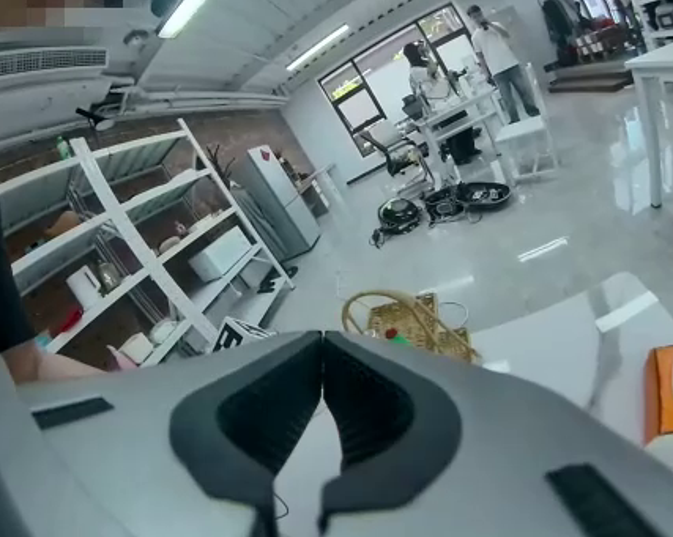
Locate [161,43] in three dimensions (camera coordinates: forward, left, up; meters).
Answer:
(1.154, 1.513, 1.831)

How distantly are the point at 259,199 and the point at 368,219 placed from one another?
137.2 cm

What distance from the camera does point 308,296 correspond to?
215.4 cm

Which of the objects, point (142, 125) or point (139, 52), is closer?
point (139, 52)

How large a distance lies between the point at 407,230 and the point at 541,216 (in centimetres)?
108.7

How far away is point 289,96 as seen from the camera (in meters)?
3.90

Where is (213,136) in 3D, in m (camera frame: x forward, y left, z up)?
(2.705, 1.712, 1.767)

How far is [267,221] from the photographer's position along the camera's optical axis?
2678 millimetres

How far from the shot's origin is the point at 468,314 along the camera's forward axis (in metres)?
1.12

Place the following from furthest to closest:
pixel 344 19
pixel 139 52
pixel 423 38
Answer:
pixel 423 38, pixel 344 19, pixel 139 52

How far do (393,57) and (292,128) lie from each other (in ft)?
8.09

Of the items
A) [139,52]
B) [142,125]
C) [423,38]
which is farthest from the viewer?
[423,38]

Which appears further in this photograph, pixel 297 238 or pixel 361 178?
pixel 361 178

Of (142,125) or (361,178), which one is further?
(361,178)

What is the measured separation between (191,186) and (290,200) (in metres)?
1.27

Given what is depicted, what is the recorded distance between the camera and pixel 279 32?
2.20m

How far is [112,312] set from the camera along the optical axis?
4.716ft

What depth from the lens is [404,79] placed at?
351.9 cm

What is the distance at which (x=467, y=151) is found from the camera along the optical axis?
250.5cm

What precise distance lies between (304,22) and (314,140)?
228.4 centimetres

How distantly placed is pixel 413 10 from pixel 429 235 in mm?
4421

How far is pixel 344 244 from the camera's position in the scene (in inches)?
103.66

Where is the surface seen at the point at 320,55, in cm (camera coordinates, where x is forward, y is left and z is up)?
(337.1, 27.6, 396.7)
